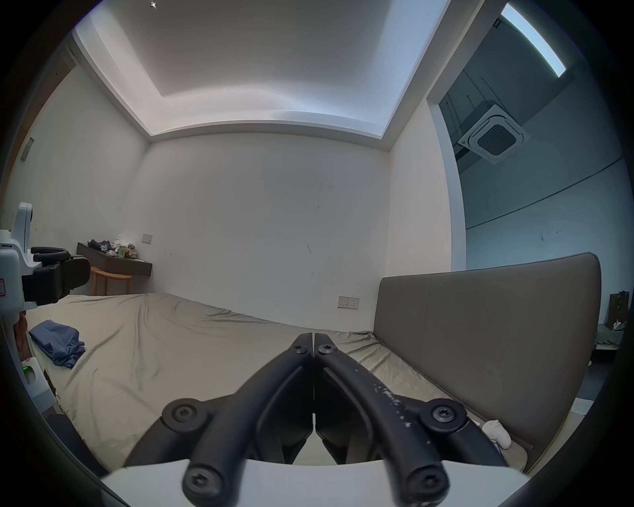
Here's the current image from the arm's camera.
Can you tell how far pixel (400, 389) is from the camera? Answer in meters. Just the number.
0.56
Which of pixel (392, 232) and pixel (414, 247) is at the front, depth-wise?
pixel (414, 247)
In this picture, how far from the camera is pixel (305, 224)? Answer in meters. Just the number.
1.60
Which lies at the greater depth: pixel (253, 130) or pixel (407, 136)?
pixel (253, 130)
